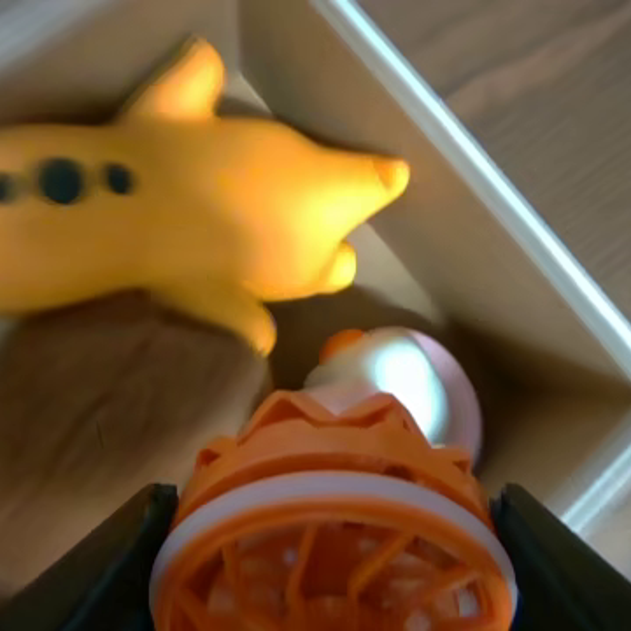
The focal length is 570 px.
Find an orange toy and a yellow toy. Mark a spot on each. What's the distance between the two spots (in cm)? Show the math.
Orange toy: pixel (332, 537), depth ≈ 7.1 cm
Yellow toy: pixel (181, 202), depth ≈ 16.8 cm
Difference in the image plane ≈ 7.5 cm
Depth difference = 16.8 − 7.1 = 9.7 cm
Distance = √(difference in the image plane² + depth difference²) = √(7.5² + 9.7²) = 12.3 cm
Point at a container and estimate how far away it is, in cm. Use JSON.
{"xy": [472, 277], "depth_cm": 19.7}
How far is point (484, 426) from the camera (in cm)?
23.9
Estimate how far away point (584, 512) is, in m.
0.139
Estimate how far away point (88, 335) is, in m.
0.160
